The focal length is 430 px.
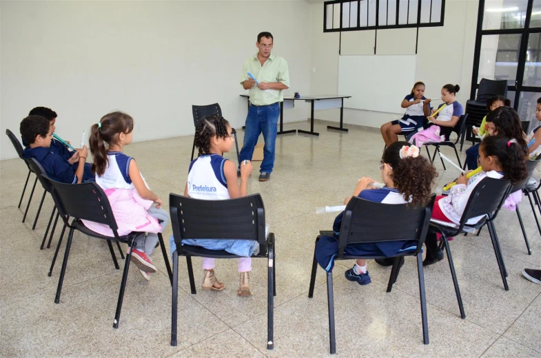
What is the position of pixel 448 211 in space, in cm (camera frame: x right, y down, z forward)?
(95, 17, 228)

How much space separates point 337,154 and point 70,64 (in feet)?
13.1

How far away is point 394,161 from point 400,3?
6.18m

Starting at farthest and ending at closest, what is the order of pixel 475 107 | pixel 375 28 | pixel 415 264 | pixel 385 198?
pixel 375 28 → pixel 475 107 → pixel 415 264 → pixel 385 198

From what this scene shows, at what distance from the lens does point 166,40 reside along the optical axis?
6.90 m

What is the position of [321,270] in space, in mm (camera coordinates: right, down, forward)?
(311, 556, 2604)

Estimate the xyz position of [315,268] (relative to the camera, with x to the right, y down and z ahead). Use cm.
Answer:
(23, 46, 219)

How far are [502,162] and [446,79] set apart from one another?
16.2 feet

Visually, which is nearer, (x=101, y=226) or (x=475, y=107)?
(x=101, y=226)

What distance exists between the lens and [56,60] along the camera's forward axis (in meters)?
6.00

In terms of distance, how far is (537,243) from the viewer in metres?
2.98

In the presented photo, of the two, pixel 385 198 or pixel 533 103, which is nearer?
pixel 385 198

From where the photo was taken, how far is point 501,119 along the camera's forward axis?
297cm

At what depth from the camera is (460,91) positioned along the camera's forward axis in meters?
6.68

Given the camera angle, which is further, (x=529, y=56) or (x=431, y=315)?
(x=529, y=56)

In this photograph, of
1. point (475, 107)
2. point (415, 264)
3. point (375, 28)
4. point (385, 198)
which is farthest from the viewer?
point (375, 28)

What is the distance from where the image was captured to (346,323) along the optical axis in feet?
6.80

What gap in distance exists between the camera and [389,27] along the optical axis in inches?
290

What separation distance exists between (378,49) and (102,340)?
22.8ft

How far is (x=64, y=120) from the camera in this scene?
6223mm

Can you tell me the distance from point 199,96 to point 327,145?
8.27 ft

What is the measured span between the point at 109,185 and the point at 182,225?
24.2 inches

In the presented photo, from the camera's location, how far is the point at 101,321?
2100mm
